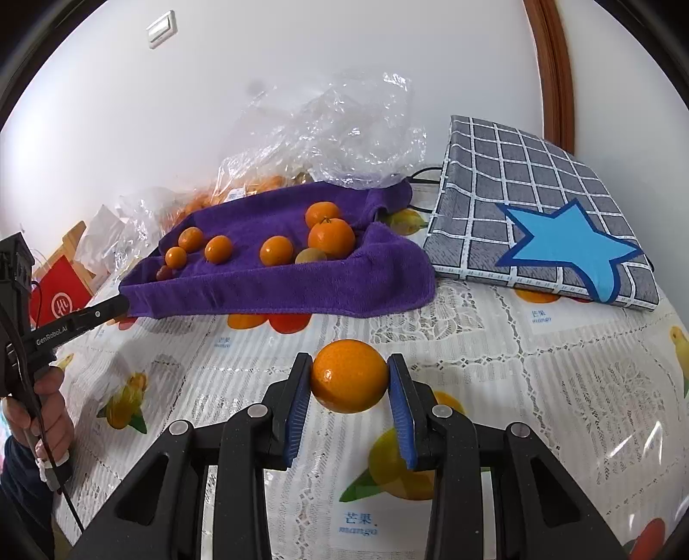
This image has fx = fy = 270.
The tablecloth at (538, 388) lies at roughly 11.9 cm from the camera.
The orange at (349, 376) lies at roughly 10.3 cm from the camera.
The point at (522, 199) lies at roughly 23.5 cm from the camera.
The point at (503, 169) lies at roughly 26.5 cm from the camera.
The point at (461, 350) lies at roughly 15.4 cm from the camera.
